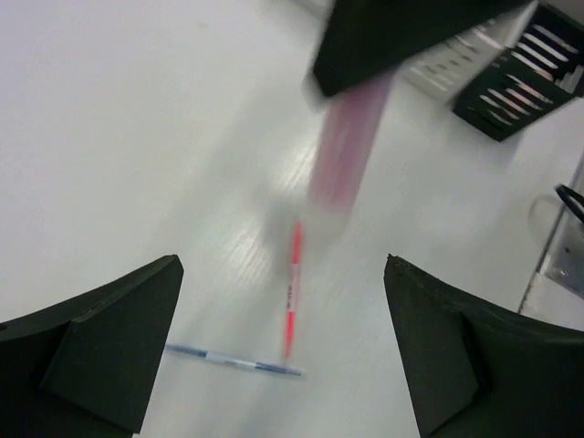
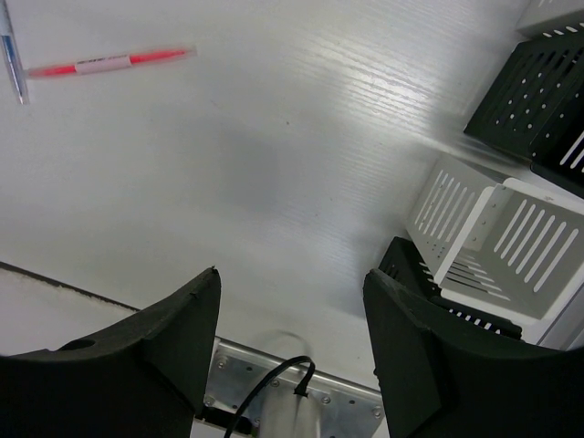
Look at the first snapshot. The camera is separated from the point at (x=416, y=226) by 15.8 inches.
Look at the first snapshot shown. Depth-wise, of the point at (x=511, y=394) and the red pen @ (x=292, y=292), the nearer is the point at (x=511, y=394).
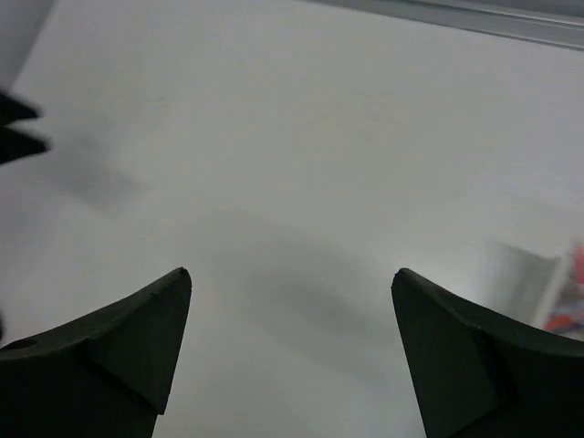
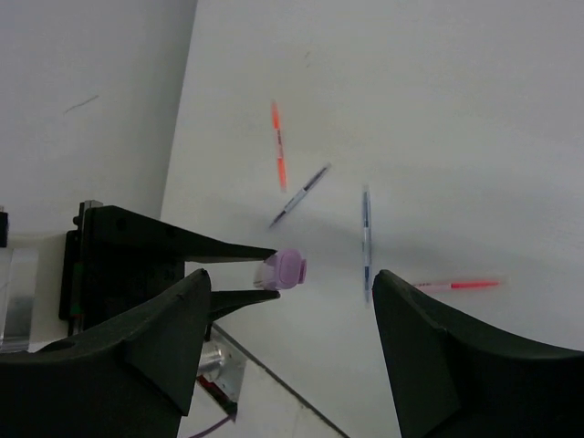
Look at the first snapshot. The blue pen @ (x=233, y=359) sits 13.6 inches from the camera.
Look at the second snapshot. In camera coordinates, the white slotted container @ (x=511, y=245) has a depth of 11.4 inches.
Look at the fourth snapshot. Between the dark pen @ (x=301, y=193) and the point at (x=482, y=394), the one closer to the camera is the point at (x=482, y=394).
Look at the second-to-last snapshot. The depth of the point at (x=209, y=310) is 19.1 inches.
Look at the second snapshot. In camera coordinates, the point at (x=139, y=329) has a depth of 3.3 inches.
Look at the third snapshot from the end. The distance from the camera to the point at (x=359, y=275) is 13.9 inches.
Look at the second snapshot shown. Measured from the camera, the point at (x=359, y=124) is 11.9 inches away.
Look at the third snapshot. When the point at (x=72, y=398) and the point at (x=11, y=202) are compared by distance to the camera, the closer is the point at (x=72, y=398).
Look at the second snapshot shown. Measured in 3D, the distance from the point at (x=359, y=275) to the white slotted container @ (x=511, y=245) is 5.2 inches.
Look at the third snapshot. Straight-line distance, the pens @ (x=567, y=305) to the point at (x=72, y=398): 17.6 inches.
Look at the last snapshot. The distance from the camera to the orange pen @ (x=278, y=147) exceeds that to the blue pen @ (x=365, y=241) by 4.3 inches.
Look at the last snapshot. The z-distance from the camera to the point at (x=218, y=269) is 26.1 inches.
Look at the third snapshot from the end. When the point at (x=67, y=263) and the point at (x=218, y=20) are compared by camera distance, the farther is the point at (x=67, y=263).
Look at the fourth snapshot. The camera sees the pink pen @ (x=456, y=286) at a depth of 14.9 inches.
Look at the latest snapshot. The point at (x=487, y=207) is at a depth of 14.2 inches.
